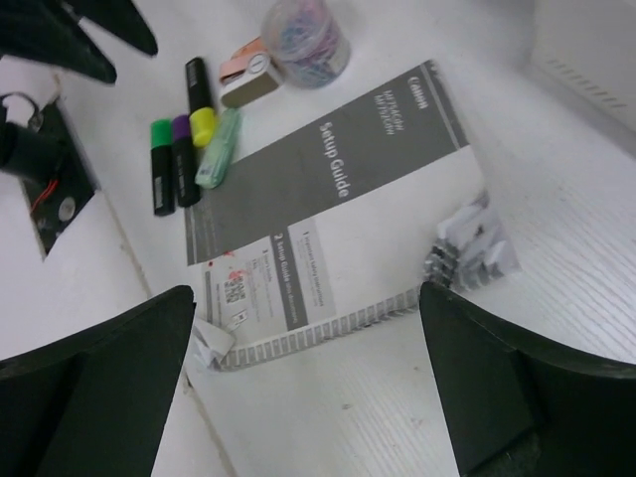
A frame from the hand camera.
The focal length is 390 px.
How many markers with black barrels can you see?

There are three markers with black barrels.

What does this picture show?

It shows a gripper's view of a white surface holding a printed setup guide, some markers and a few other small items.

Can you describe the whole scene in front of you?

A grey and white Canon setup guide lies on a white surface, with crumpled white pieces at two of its corners. Beyond it are a few markers, a pale green object, a small pinkish box and a clear container with colourful contents. Dark gripper fingers come in from the bottom edge, another dark shape reaches in at the top left, and part of a white object shows at the top right.

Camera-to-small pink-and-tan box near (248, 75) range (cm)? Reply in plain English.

It's roughly 36.1 cm from the lens.

